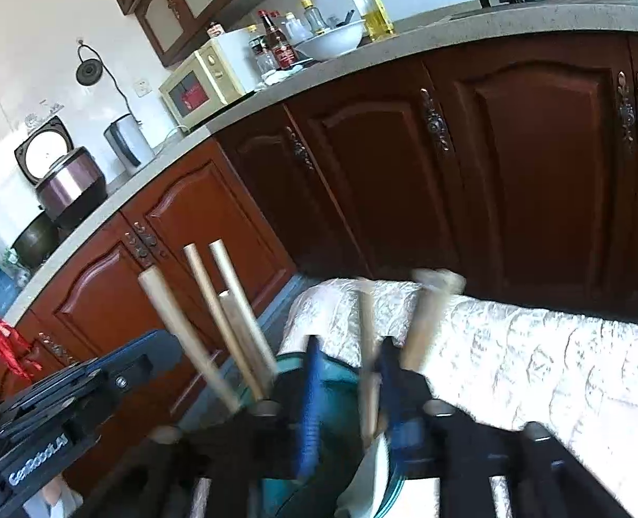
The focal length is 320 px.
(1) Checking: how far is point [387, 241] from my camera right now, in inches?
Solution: About 37.8 in
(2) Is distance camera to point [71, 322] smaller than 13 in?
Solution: No
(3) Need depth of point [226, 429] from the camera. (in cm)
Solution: About 7.8 cm
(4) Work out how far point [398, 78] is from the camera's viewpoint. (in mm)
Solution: About 576 mm
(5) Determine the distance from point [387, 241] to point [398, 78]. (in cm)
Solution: About 50.2 cm
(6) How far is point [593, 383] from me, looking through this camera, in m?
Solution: About 0.171 m
